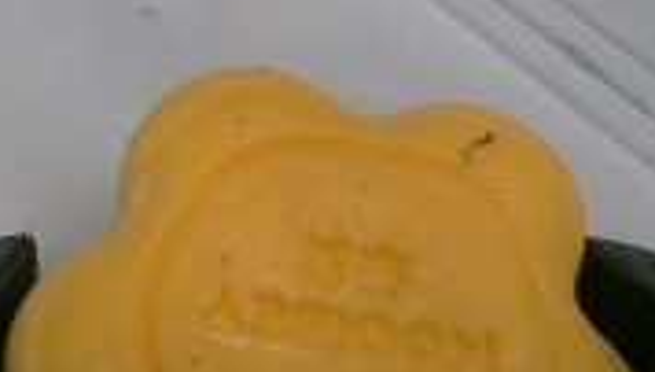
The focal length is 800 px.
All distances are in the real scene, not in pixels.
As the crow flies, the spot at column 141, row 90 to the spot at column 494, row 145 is 5.9 centimeters.
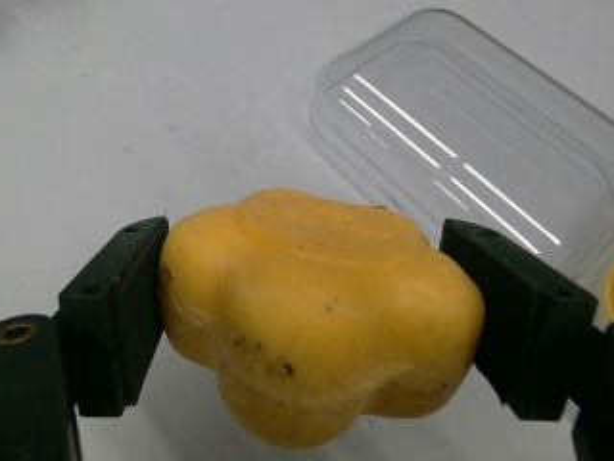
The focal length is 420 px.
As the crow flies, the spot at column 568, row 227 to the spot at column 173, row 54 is 19.9 centimeters.
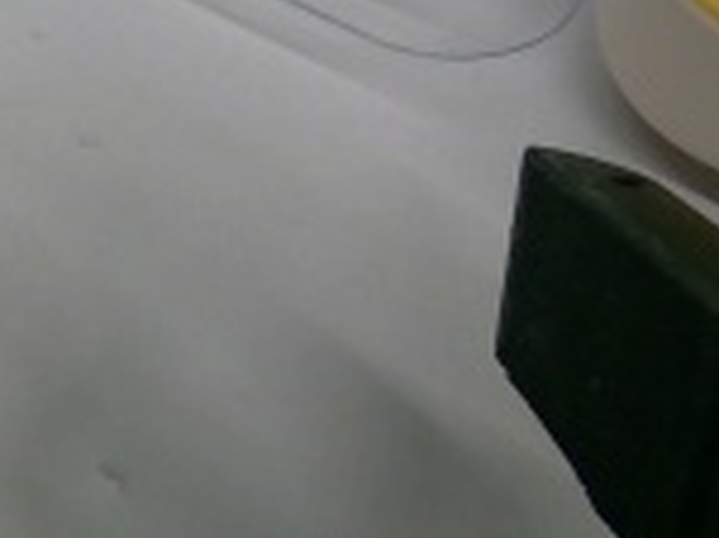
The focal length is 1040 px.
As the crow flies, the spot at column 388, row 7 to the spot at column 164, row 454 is 7.4 centimeters.
